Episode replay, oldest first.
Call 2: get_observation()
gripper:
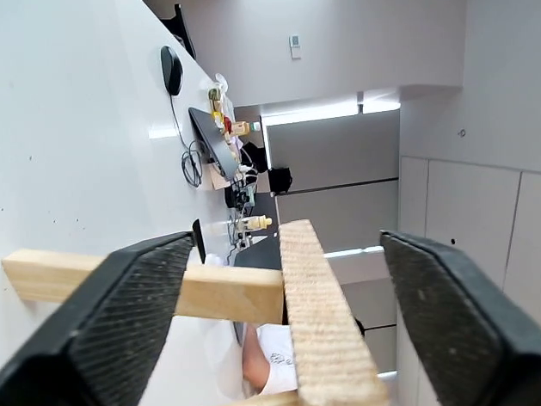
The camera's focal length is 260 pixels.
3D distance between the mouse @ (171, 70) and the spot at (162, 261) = 0.663m.
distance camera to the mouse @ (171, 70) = 0.629m.
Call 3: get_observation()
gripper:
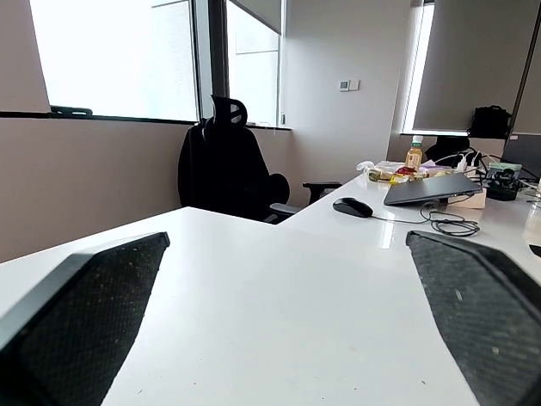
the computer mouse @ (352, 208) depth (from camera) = 0.639m.
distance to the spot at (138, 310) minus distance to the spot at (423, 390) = -0.117m.
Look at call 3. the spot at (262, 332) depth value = 0.252m.
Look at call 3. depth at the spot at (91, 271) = 0.061m.
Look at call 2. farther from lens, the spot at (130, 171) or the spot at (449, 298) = The spot at (130, 171).
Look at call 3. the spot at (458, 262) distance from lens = 0.066m.
